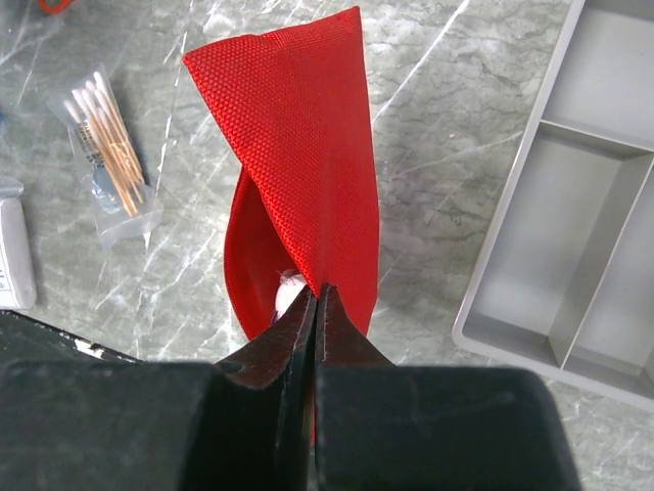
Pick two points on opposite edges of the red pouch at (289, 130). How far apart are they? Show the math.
Real size ~ 7.9 cm
Opposite edges: (271, 32), (320, 291)
Size in pixels = sqrt((320 - 271)**2 + (291 - 32)**2) = 264 px
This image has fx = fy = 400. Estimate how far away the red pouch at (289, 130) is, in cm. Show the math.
Depth = focal length * real size / size in pixels = 400 * 7.9 / 264 = 12.0 cm
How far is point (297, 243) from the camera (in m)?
0.118
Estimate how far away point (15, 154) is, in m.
0.346
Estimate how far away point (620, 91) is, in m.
0.250
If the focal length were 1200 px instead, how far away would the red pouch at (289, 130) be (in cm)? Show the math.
Depth = focal length * real size / size in pixels = 1200 * 7.9 / 264 = 35.9 cm
